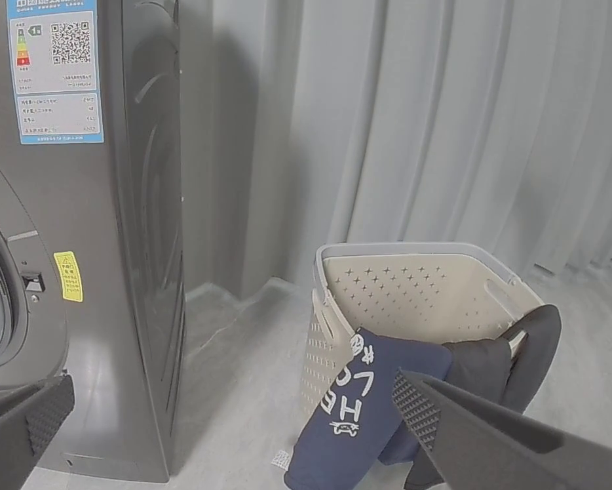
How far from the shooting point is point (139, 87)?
0.26 metres

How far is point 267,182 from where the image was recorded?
32.93 inches

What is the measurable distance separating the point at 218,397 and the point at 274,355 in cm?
18.8

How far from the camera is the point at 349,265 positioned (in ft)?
2.20

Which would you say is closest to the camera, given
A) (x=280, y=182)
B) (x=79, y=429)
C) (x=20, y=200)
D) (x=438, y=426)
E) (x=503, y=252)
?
(x=438, y=426)

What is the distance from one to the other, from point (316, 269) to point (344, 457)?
0.30 metres

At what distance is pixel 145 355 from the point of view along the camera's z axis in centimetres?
33.9

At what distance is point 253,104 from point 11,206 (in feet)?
1.91

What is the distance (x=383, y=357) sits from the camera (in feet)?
1.38

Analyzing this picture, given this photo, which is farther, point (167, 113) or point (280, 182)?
point (280, 182)

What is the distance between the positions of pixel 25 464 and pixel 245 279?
0.90 metres

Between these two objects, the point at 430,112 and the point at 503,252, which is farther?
the point at 503,252

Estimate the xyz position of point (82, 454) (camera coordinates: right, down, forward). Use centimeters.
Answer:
(-33.7, 35.4, 42.6)

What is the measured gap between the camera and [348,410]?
0.44 metres

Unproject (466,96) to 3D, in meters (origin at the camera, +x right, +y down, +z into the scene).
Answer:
(0.456, -0.391, 0.865)

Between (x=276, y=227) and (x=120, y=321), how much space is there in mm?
702

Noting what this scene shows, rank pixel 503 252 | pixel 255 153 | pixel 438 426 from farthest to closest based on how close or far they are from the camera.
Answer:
1. pixel 503 252
2. pixel 255 153
3. pixel 438 426

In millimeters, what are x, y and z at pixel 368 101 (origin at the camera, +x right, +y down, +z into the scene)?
(159, -337, 778)

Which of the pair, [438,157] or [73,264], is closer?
[73,264]

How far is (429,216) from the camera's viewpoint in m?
1.05

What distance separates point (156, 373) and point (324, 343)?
272 millimetres

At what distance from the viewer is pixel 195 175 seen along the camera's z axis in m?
0.80

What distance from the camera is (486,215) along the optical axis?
109.7cm
